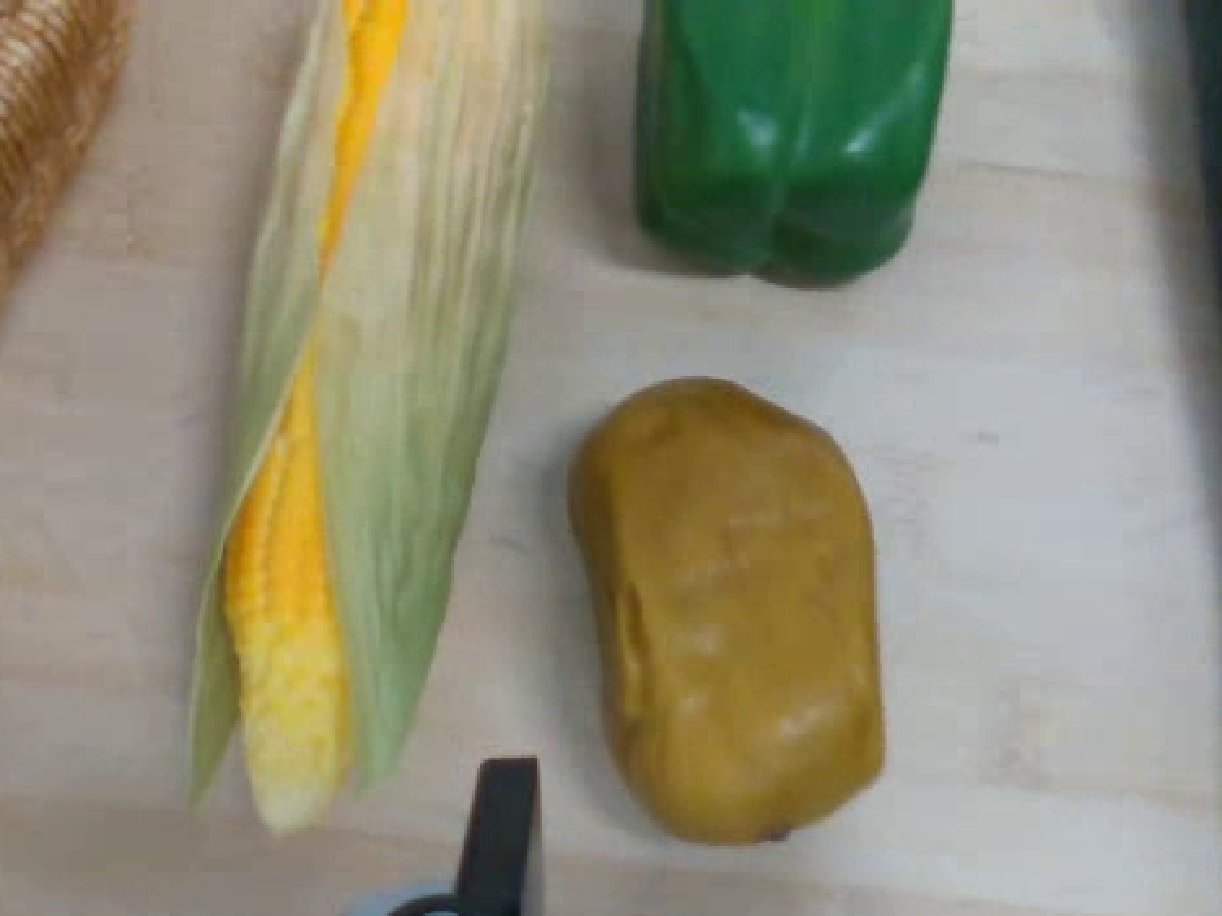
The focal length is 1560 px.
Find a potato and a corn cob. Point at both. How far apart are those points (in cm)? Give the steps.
Potato: at (735, 605), depth ≈ 28.4 cm
Corn cob: at (356, 361), depth ≈ 29.6 cm
Difference across the image ≈ 8.4 cm
Depth difference = 29.6 − 28.4 = 1.2 cm
Total distance = √(difference across the image² + depth difference²) = √(8.4² + 1.2²) = 8.5 cm
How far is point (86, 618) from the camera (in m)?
0.33
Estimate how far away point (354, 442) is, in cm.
29.4
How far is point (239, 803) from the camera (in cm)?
32.0
